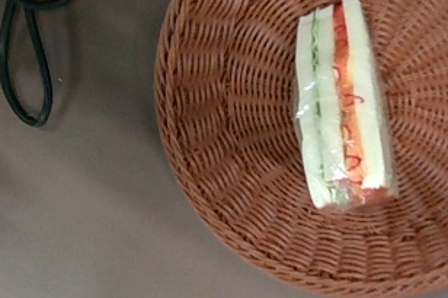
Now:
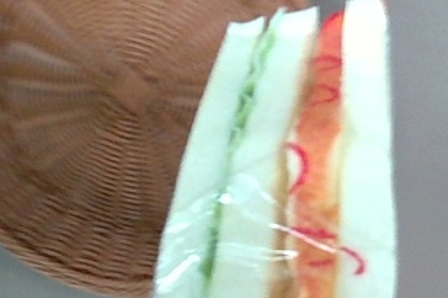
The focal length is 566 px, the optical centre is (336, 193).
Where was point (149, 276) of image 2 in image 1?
[329, 274]
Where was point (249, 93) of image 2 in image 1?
moved
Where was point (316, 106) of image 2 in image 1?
moved
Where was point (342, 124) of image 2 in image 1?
moved
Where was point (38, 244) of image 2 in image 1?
[230, 219]
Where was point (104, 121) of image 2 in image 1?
hidden
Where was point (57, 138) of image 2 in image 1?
[266, 121]
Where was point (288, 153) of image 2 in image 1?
moved
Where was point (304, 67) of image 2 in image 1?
moved
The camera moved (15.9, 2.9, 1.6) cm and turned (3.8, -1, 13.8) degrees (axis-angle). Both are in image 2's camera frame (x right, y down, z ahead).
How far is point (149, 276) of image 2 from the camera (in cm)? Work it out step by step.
Match in image 1: (329, 274)
Lens distortion: small
Corrected for the turn = (329, 274) rotated by (-3.8, 1, -13.8) degrees = (363, 311)
Shift in x = 363 - 149 = 214 px
Pixels from centre = 363 - 336 = 27 px
Depth = (focal length × move right - pixels from centre × move ahead) / shift = (566 × 15.9 - 27 × 1.6) / 214 = (8999.4 - 43.2) / 214 = 8956.2 / 214 = 41.9 cm
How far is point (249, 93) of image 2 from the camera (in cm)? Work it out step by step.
Match in image 1: it moved, so can't triangulate
Depth by eye ≈ 13.2 cm
